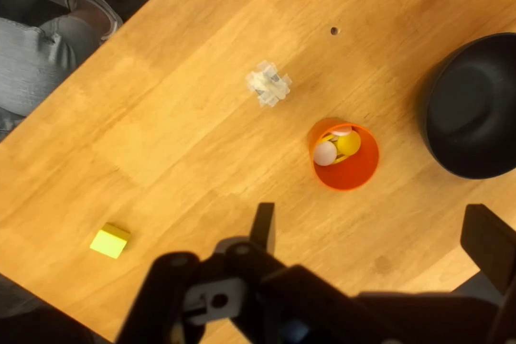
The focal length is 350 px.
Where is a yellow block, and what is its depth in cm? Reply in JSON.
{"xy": [110, 240], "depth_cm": 43.8}
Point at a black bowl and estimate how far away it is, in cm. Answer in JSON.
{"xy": [493, 105], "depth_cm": 46.3}
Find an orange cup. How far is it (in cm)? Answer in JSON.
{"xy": [350, 172], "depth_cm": 41.2}
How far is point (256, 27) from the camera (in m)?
0.397
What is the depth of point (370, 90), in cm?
44.2
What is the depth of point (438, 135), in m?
0.469
